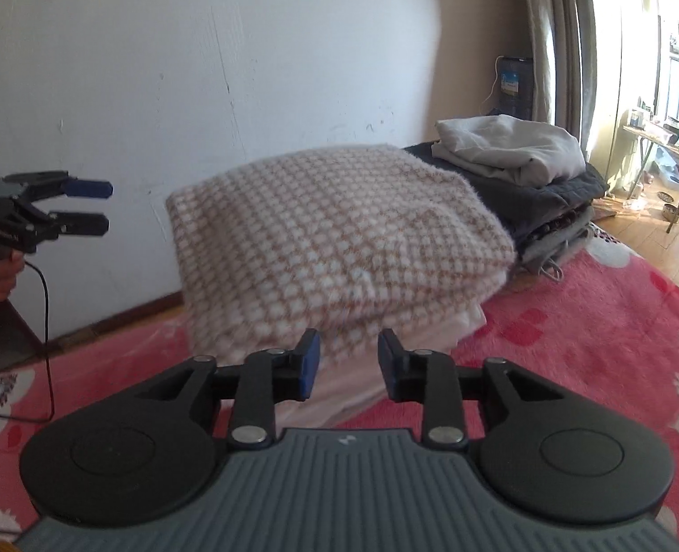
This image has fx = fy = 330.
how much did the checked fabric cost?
i can't tell its price from the photo.
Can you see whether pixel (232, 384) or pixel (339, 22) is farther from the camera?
pixel (339, 22)
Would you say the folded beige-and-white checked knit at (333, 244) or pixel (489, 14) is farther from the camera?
pixel (489, 14)
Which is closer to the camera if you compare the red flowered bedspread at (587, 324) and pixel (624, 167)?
the red flowered bedspread at (587, 324)
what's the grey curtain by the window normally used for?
blocking light and giving privacy
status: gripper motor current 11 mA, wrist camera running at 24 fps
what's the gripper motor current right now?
11 mA
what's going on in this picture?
a black gripper is in front of a folded beige-and-white checked fabric on a red and pink flowered cover, with a pile of folded cloth behind it and a second gripper at the left.
